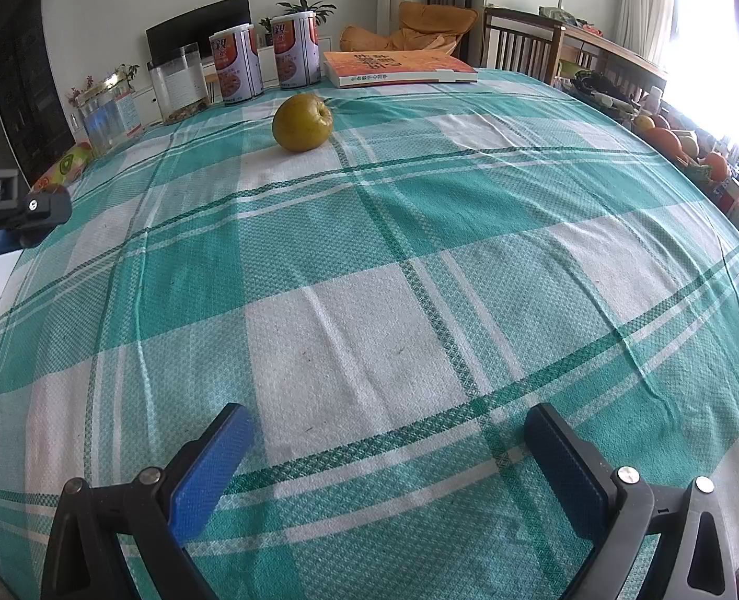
Where along the depth axis is pixel (463,82), counting from the camera? Reply in plain English.

It's about 37.7cm away.

I'm trying to tell which is farther from the camera, pixel (146,401) or pixel (652,299). Reply in plain English.

Pixel (652,299) sits farther back.

What's the distance from my viewpoint to pixel (162,196)? Reply in plain English.

It's about 21.9cm away.

Depth reading at pixel (563,378)? Reply in plain English.

Pixel (563,378) sits about 11.1cm away.

From the camera, how far is pixel (580,303)? Reply in plain English.

13.3cm, roughly.

Estimate the distance from the camera to pixel (306,354). Reply in plain English.

12.5cm.

